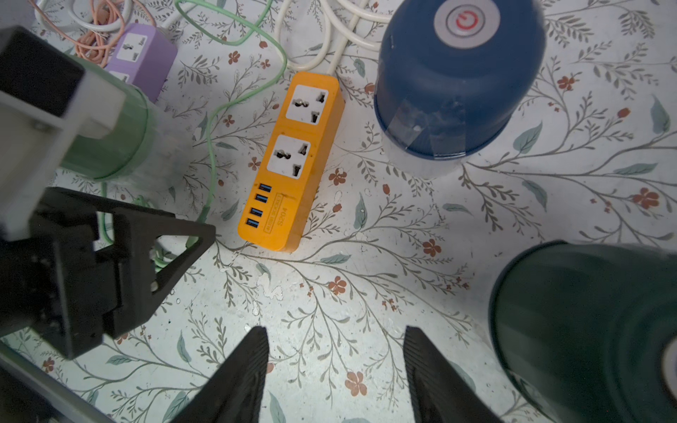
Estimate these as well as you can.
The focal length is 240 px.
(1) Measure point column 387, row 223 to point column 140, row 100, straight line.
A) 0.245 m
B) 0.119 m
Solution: A) 0.245 m
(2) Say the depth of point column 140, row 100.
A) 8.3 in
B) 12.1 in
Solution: A) 8.3 in
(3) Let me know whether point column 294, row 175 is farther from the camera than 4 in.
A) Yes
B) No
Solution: A) Yes
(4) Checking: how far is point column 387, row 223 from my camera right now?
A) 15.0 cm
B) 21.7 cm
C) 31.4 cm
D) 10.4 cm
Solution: B) 21.7 cm
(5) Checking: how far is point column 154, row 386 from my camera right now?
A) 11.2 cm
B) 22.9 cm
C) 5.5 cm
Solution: B) 22.9 cm
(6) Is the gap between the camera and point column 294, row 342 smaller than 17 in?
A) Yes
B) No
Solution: A) Yes
